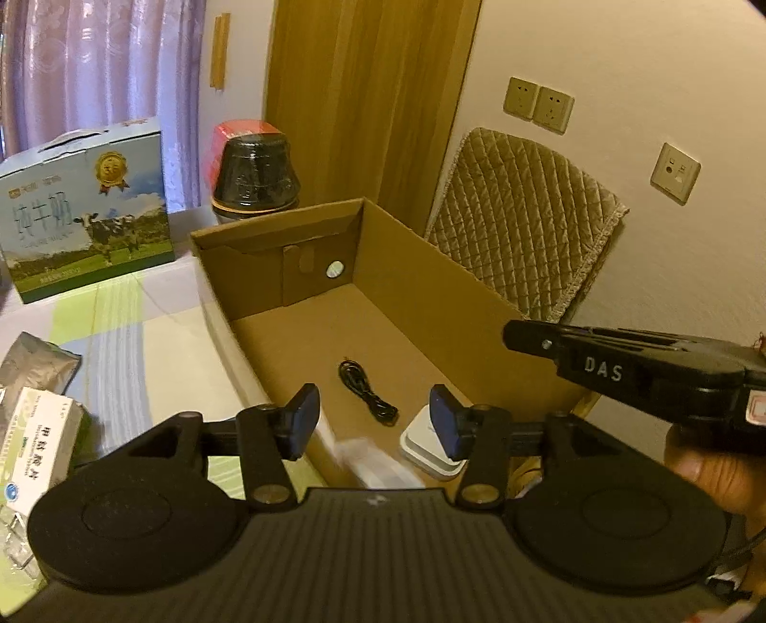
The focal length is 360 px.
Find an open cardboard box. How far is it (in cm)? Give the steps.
Position in the image: (431, 288)
Edge pixels: (323, 407), (436, 249)
Span in the image = √((436 − 323)² + (407 − 249)²) = 194 px
Physical span ≈ 19.5 cm
Depth = focal length × physical span / span in the image = 360 × 19.5 / 194 = 36.2 cm
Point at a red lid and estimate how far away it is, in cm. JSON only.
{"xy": [249, 126], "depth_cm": 45.9}
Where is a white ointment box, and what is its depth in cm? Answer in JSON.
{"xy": [369, 460], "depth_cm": 30.7}
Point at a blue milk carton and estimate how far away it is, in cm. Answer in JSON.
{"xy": [86, 211], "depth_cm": 34.0}
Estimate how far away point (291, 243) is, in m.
0.386
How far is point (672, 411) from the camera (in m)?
0.087
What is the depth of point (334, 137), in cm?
68.2
